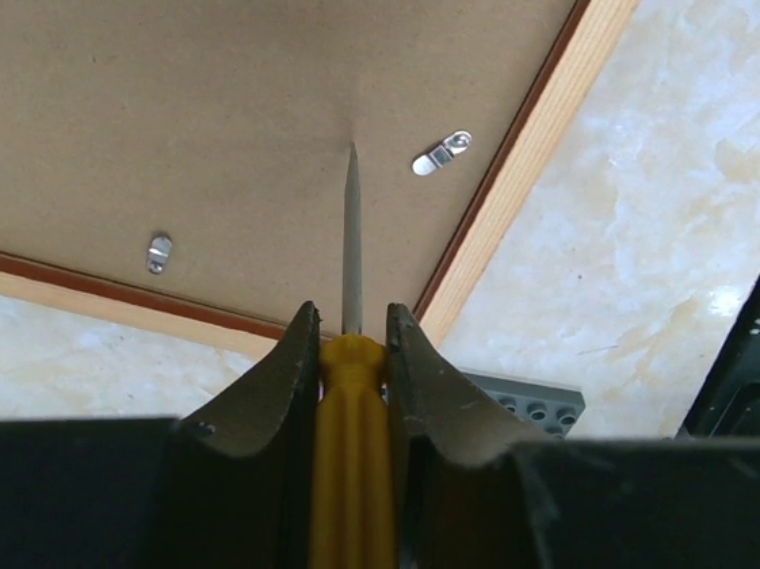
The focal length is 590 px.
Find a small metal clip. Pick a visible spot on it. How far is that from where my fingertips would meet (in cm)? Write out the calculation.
Where the fingertips would meet: at (357, 320), depth ≈ 14.9 cm
Small metal clip: at (454, 145), depth ≈ 21.4 cm
Forward = object depth - fingertip depth = 21.4 - 14.9 = 6.5 cm
Right of the fingertips ≈ 3.5 cm
Down from the fingertips ≈ -5.5 cm
Distance = sqrt(forward^2 + right^2 + down^2) = sqrt(6.5^2 + 3.5^2 + (-5.5)^2) = 9.2 cm
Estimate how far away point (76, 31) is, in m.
0.19
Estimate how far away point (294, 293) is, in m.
0.26
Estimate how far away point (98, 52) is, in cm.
19.6
